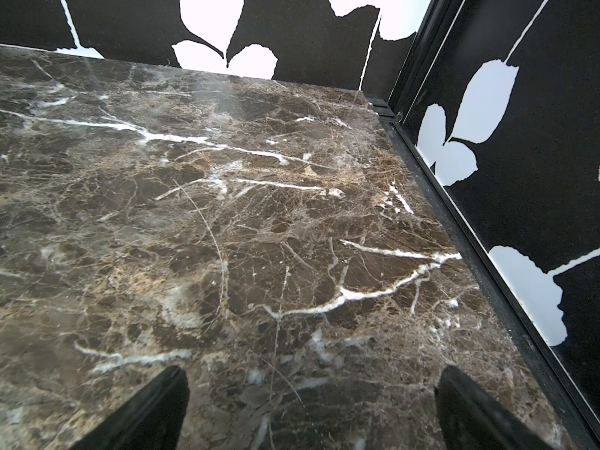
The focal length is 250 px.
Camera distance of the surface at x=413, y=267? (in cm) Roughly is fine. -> approx. 21 centimeters
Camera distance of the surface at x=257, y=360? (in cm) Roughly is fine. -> approx. 15 centimeters
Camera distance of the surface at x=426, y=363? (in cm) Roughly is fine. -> approx. 16 centimeters
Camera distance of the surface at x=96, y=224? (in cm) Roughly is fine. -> approx. 19 centimeters
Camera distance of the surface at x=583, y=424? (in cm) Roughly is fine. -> approx. 16 centimeters
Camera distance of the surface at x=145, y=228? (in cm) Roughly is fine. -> approx. 19 centimeters
